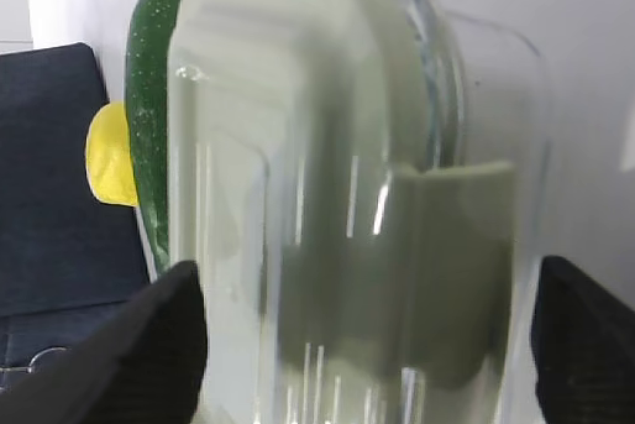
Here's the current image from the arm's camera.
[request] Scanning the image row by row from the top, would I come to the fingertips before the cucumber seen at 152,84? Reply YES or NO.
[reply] NO.
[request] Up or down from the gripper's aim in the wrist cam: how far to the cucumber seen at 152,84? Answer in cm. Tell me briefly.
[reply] Move 0.1 cm up.
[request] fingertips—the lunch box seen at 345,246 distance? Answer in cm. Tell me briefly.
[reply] 2.8 cm.
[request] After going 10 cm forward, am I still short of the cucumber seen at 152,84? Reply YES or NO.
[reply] YES.
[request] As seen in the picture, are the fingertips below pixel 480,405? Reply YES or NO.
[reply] NO.
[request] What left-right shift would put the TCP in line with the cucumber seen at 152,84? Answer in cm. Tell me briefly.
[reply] Approximately 8.7 cm left.
